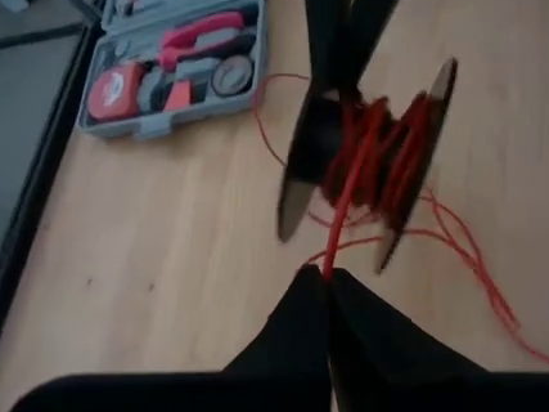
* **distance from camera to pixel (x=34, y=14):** 223.2 cm
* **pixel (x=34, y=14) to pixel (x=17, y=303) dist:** 235.0 cm
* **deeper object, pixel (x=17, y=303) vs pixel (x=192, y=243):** pixel (x=17, y=303)
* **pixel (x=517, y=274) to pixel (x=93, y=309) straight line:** 33.6 cm
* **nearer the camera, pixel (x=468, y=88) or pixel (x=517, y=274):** pixel (x=517, y=274)
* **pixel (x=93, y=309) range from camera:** 37.0 cm
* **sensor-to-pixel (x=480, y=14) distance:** 32.4 cm
